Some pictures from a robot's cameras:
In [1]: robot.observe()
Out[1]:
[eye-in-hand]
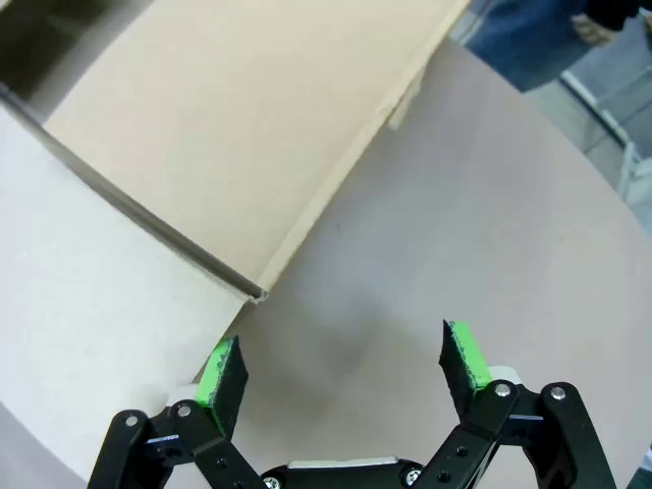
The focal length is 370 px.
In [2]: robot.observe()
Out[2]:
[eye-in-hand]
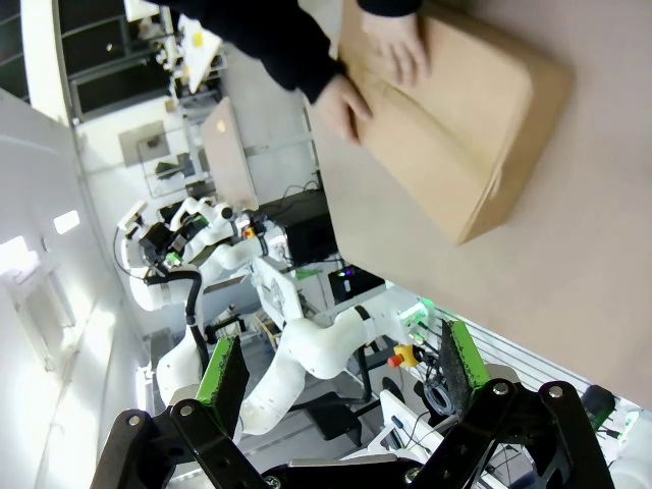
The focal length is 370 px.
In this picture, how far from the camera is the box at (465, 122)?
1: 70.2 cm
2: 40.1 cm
2
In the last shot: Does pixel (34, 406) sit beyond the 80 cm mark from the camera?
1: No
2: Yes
2
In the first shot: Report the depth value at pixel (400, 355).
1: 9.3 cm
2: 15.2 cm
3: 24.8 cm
3
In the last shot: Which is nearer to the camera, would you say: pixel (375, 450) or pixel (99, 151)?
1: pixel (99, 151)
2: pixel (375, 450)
2
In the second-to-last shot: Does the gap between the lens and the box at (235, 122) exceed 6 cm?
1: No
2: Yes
2
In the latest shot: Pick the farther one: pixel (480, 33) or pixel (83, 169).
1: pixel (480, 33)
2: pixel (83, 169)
2
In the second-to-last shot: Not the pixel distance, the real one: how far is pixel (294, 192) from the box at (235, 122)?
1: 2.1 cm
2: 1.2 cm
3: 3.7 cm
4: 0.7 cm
3
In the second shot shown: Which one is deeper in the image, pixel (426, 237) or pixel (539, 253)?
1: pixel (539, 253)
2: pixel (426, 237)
2
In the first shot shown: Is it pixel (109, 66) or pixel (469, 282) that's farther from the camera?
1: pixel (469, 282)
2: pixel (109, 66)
1
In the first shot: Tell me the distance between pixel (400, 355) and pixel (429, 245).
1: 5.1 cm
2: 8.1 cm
2
